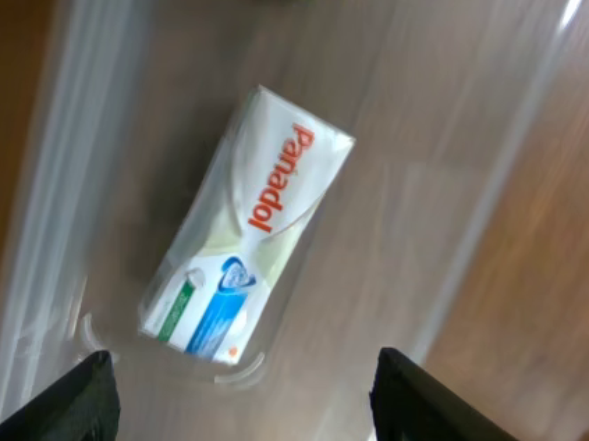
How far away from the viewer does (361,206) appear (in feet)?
0.823

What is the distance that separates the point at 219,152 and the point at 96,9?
0.086 meters

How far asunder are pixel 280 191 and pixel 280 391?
13.6 centimetres

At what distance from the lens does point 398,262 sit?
0.872 ft

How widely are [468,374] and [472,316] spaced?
1.63 inches

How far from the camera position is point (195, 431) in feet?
0.867

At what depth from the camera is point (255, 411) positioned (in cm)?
27.0

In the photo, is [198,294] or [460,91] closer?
[198,294]

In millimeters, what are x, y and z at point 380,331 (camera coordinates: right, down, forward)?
(50, 66, 276)

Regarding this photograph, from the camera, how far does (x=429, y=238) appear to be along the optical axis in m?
0.266

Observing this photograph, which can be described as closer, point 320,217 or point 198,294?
point 198,294

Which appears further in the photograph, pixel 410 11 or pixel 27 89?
pixel 410 11

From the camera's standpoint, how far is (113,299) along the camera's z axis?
23.1 cm

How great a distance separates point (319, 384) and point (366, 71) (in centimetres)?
18.1

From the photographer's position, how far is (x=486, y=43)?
0.798ft

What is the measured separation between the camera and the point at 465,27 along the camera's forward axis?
23.8cm

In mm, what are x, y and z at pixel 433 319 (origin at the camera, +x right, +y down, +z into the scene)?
(83, 59, 282)

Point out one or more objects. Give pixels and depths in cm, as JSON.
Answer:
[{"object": "Panadol box", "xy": [245, 234], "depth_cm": 19.7}]
